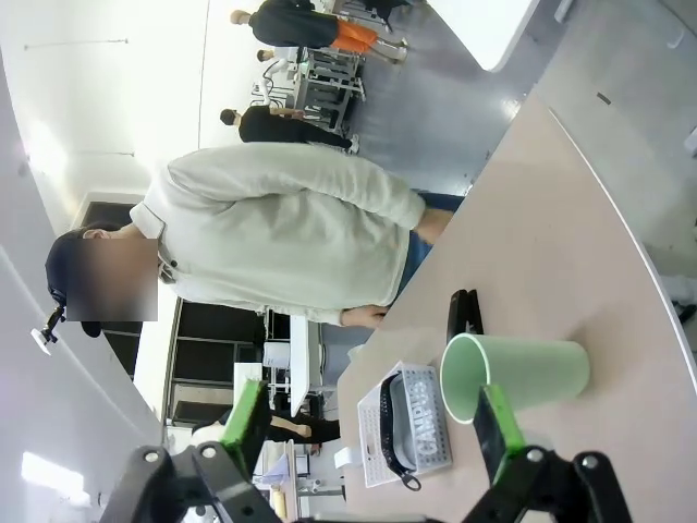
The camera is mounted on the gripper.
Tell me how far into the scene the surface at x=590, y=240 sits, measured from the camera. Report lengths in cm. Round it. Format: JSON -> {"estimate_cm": 39}
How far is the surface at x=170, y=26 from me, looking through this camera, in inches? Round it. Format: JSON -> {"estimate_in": 140}
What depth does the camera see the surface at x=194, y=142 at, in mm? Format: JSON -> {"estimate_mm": 4734}
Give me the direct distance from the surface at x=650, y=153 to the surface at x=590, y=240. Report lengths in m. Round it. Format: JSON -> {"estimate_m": 1.03}
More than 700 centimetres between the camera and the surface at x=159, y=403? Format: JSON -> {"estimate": false}
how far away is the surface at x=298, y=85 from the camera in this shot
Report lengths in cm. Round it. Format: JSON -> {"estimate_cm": 442}
